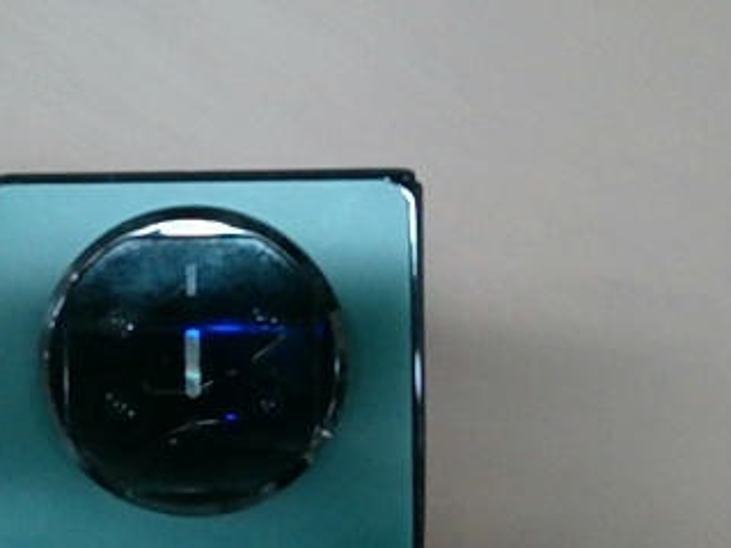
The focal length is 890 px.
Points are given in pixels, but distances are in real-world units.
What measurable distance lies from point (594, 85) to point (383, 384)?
0.104m

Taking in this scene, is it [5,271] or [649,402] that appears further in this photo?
[649,402]

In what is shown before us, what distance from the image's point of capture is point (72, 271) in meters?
0.125

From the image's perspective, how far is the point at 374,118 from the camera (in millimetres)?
197

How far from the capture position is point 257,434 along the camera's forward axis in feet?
0.411

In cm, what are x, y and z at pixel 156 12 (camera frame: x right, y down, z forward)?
(-4.5, -5.6, 18.8)

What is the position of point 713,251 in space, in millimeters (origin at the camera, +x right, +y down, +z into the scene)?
(78, -5, 212)

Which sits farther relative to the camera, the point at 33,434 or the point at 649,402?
the point at 649,402

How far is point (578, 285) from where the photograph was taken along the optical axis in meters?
0.208

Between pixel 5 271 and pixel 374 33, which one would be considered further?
pixel 374 33

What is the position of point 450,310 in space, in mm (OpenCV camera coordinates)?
(18, 8, 204)

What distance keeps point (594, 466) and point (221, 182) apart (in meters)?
0.126

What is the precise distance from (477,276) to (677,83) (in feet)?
0.200

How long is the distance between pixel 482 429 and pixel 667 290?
5.3 cm

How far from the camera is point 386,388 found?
5.17 inches

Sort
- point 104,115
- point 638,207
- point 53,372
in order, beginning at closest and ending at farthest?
point 53,372, point 104,115, point 638,207

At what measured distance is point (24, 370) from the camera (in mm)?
127

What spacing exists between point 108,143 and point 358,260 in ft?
0.274

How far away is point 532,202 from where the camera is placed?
204 millimetres

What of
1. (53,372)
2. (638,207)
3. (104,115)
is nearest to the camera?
(53,372)

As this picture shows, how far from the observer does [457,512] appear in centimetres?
20.8

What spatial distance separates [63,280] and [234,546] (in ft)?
0.153

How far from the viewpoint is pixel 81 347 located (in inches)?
4.86
